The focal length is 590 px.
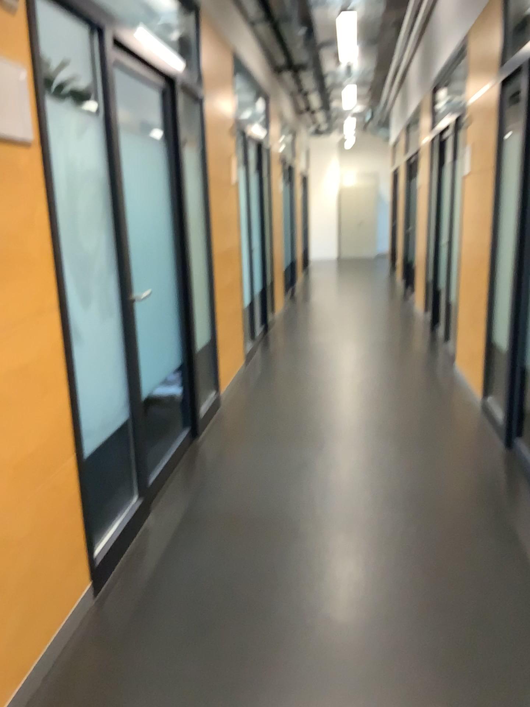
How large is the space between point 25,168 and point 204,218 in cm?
233

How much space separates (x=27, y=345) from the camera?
173 centimetres

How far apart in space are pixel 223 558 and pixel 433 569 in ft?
2.70

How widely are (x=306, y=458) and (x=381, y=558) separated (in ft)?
3.25

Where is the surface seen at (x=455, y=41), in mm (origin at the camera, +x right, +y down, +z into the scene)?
(1470, -2406, 4617)

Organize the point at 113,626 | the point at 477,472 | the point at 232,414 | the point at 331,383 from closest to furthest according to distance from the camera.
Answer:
1. the point at 113,626
2. the point at 477,472
3. the point at 232,414
4. the point at 331,383

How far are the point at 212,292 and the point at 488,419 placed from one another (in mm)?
1979

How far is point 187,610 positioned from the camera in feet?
6.86

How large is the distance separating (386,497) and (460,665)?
1066 mm

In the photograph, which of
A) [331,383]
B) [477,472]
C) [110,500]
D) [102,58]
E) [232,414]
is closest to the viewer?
[102,58]

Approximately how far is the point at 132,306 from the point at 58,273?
2.25 ft

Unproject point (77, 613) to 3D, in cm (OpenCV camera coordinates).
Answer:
(-65, 90, 206)

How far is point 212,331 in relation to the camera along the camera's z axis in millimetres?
4148

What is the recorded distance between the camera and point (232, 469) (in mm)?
3191

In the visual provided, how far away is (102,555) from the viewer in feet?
7.49

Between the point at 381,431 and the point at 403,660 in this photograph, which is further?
the point at 381,431

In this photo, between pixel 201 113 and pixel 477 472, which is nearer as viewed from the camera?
pixel 477 472

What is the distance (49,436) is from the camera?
73.3 inches

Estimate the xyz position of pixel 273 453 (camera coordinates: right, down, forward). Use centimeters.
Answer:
(4, 58, 340)

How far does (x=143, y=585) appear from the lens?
7.36 ft

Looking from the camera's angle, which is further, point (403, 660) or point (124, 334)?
point (124, 334)

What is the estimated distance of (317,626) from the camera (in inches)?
78.5

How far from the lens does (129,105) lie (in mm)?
3947
